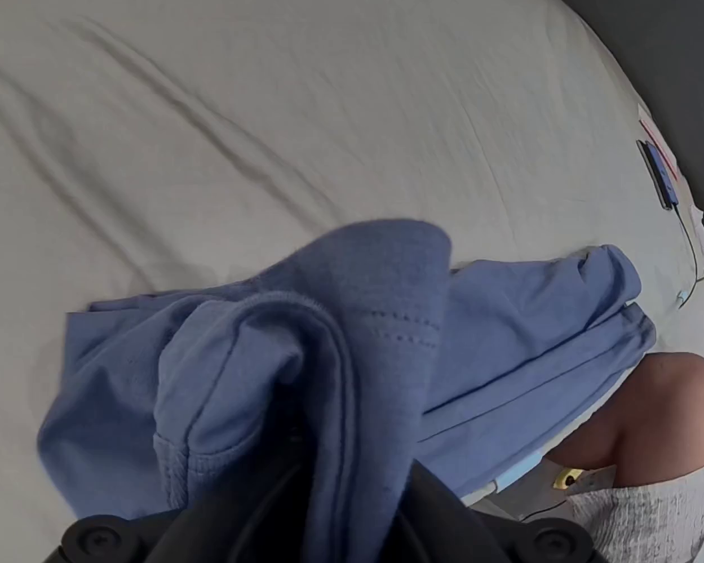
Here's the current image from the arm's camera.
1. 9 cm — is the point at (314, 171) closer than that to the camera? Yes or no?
No.
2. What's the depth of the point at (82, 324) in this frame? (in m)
0.136 m.
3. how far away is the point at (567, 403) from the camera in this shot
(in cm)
20.6 cm.
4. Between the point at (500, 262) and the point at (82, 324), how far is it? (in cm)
28.1 cm.
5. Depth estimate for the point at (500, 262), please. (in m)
0.227 m.
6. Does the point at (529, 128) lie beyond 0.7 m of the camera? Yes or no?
No.
